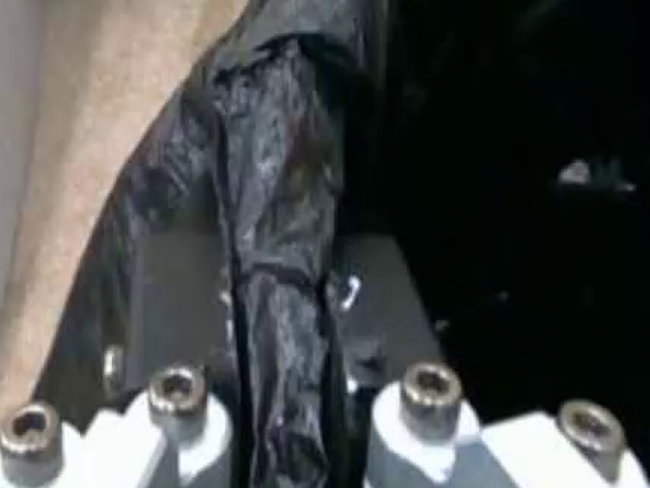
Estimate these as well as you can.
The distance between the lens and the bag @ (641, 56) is 18.6cm.
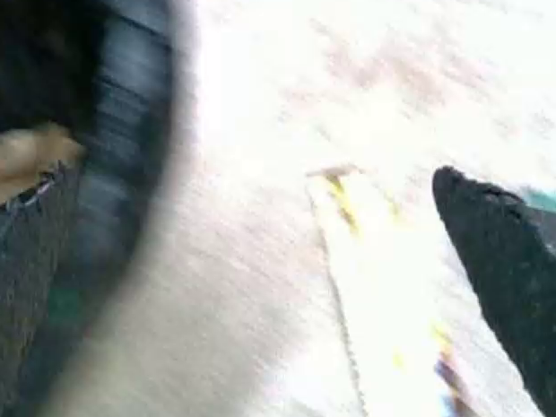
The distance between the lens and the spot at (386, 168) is 46.2cm.
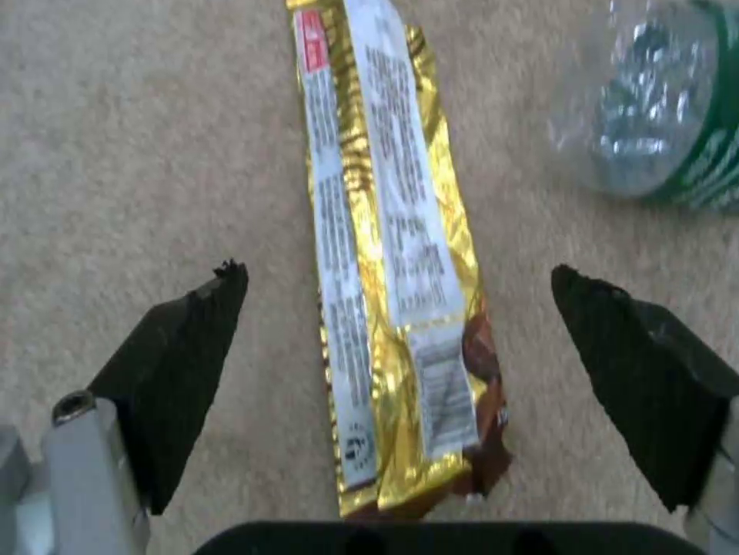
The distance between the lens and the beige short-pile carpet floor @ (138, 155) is 16.9cm.
